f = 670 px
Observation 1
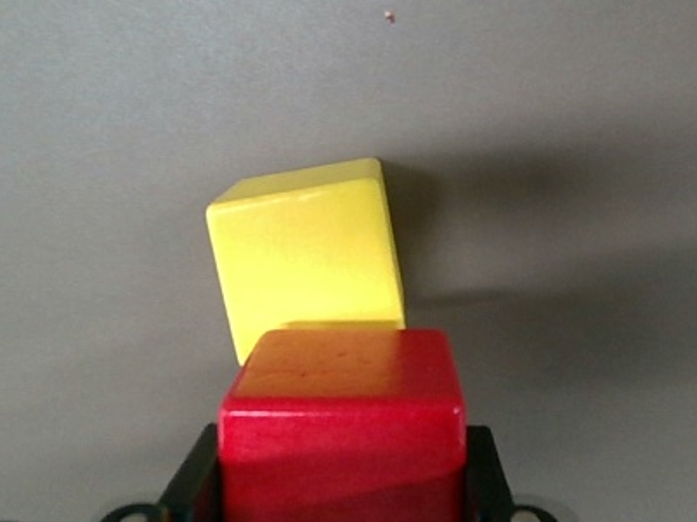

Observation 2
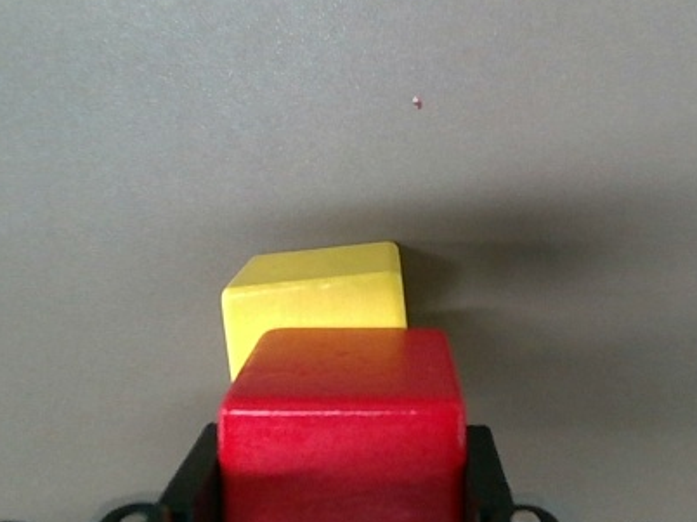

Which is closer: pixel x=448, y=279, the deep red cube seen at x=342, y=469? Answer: the deep red cube seen at x=342, y=469
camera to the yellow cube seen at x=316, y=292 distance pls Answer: 18.4 centimetres
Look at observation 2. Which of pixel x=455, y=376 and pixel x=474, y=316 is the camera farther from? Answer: pixel x=474, y=316
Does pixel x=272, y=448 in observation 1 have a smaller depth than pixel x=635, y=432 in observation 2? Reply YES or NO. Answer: YES
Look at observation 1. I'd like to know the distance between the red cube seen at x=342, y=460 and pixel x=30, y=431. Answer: 17.1 centimetres
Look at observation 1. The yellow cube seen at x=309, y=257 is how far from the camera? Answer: 18.8 centimetres
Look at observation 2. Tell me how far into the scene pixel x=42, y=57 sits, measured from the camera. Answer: 21.8 centimetres
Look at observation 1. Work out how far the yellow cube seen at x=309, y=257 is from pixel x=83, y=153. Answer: 9.8 centimetres
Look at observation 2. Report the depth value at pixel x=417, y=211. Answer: 22.3 centimetres
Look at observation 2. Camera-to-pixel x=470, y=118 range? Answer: 21.6 centimetres
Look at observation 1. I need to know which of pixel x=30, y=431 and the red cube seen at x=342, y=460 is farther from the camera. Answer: pixel x=30, y=431
